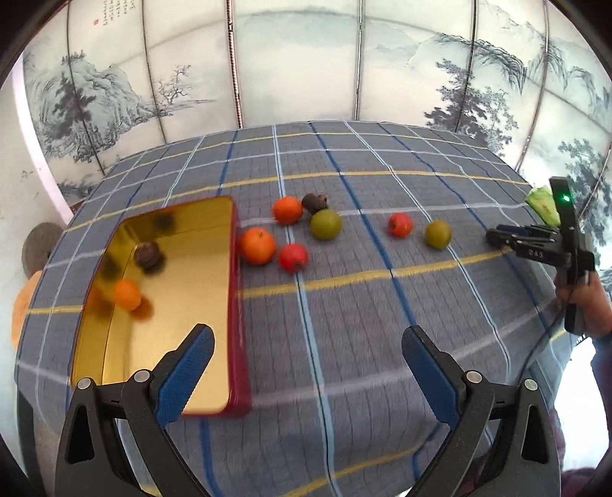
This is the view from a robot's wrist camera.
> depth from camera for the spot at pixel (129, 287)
~20.4 cm
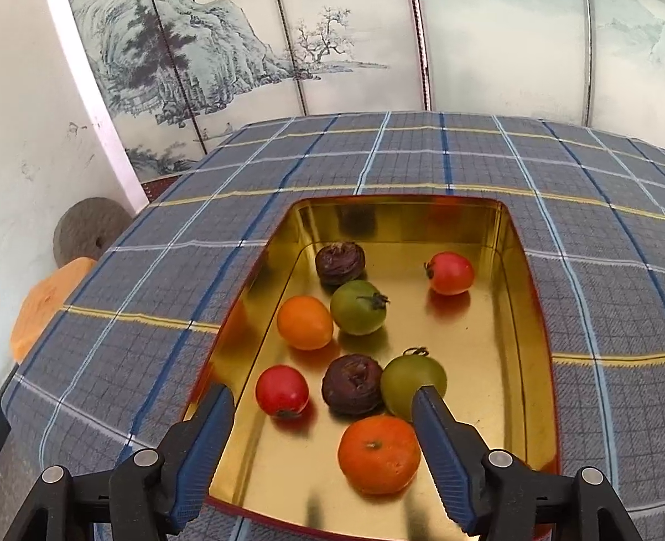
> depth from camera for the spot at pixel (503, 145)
~44.1 cm
